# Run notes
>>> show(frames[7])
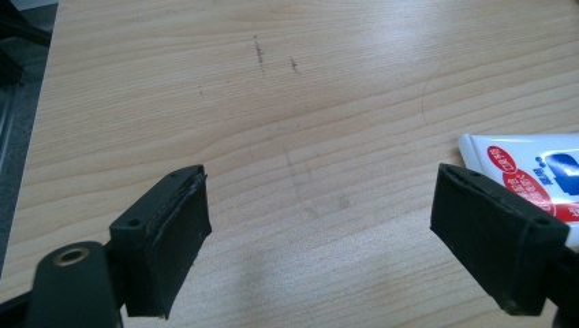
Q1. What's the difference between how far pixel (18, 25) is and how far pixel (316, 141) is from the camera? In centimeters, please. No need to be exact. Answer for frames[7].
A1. 79 centimetres.

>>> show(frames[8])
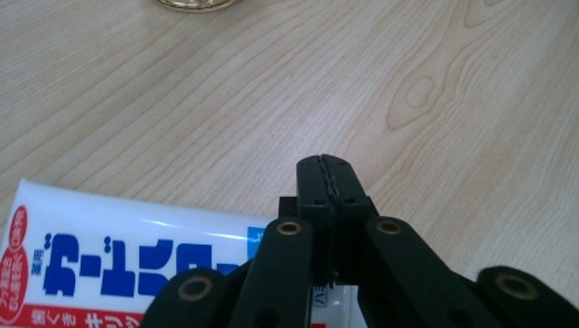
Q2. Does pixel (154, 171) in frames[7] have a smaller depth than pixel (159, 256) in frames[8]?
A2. No.

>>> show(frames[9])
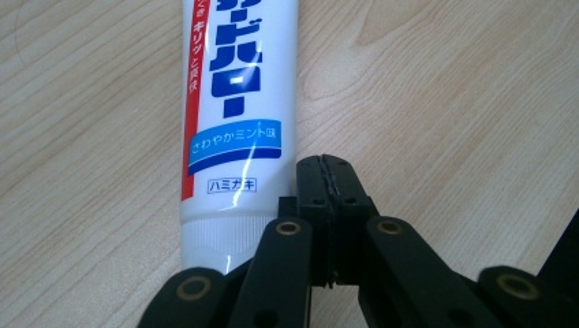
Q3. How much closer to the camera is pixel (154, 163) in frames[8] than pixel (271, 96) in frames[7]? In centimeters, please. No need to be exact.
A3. 5 centimetres.

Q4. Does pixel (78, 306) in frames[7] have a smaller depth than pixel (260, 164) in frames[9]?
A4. Yes.

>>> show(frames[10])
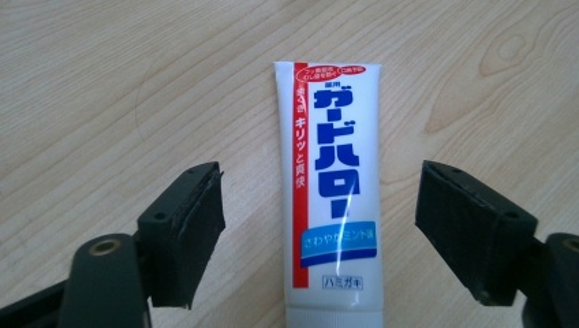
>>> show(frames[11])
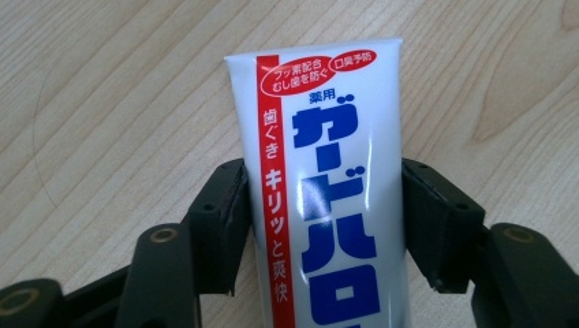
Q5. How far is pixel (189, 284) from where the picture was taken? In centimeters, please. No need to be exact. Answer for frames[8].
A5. 6 centimetres.

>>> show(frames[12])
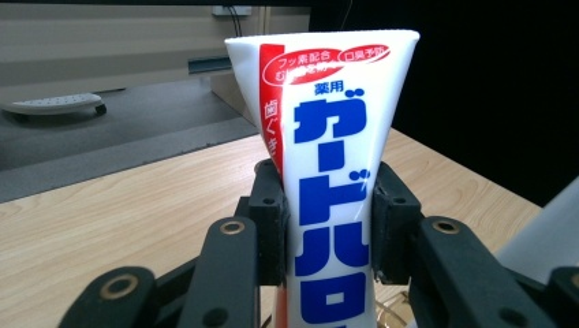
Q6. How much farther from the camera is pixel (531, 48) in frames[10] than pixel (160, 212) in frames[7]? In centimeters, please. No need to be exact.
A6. 12 centimetres.

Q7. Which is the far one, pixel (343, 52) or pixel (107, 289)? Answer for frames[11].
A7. Pixel (343, 52).

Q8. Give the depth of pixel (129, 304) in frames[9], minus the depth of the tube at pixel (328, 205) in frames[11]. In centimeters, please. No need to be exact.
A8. 3 centimetres.

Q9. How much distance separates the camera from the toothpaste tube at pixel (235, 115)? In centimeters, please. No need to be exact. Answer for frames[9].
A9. 10 centimetres.

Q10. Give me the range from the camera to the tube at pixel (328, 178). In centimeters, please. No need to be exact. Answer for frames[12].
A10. 9 centimetres.

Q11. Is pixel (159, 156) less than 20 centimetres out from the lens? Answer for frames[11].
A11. Yes.

